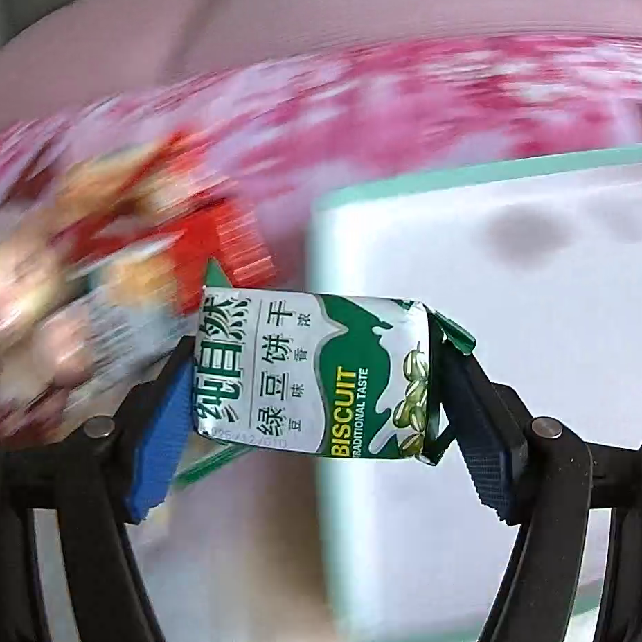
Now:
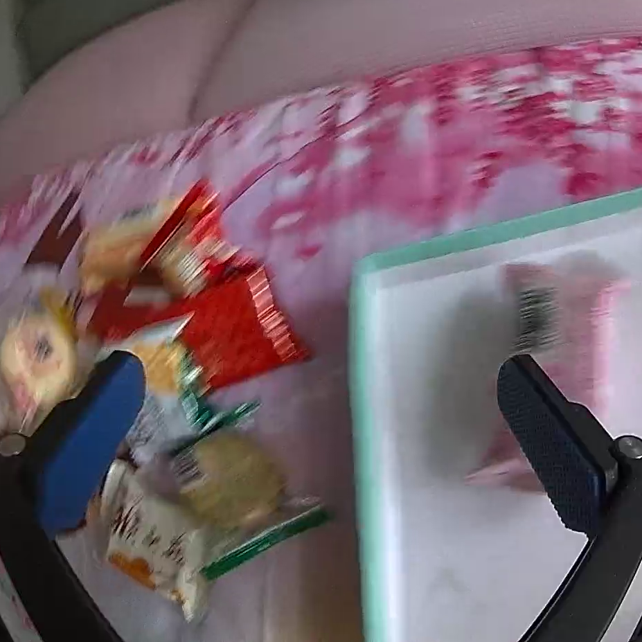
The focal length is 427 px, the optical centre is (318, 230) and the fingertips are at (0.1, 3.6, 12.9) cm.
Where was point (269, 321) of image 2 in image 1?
[240, 245]
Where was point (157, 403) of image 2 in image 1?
[127, 322]
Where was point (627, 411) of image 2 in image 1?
[565, 339]
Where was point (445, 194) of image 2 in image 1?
[406, 150]
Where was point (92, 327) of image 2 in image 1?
[66, 256]
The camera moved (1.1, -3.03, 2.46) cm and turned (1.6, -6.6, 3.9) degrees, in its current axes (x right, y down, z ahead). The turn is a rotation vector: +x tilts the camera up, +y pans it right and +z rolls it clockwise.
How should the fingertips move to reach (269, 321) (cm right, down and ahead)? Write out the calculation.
In image 1: (240, 245)
Lens distortion: small
Without the rotation = (240, 245) rotated by (-1.6, 6.6, -3.9) degrees = (291, 260)
Shift in y = 260 - 321 = -61 px
Pixels from centre = 260 - 230 = 30 px
Depth = (focal length * move down - pixels from centre * move ahead) / shift = (427 * (-3.03) - 30 * 2.46) / (-61) = (-1293.81 - 73.8) / (-61) = -1367.61 / (-61) = 22.4 cm
Right of the camera ≈ -2.6 cm
Down from the camera ≈ 4.9 cm
From the fingertips = (right, down, depth) - fingertips = (-2.6, 4.9, 22.4) - (0.1, 3.6, 12.9) = (-2.7, 1.3, 9.5) cm
Is that point where the fingertips would close? no
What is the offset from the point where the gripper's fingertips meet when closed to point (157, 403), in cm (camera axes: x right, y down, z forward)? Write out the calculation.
In image 1: (127, 322)
Lens distortion: too large to triangulate
Depth ≈ 19.6 cm
Right of the camera ≈ -8.3 cm
Down from the camera ≈ 8.9 cm
From the fingertips = (right, down, depth) - fingertips = (-8.3, 8.9, 19.6) - (0.1, 3.6, 12.9) = (-8.4, 5.3, 6.7) cm
Is that point where the fingertips would close? no
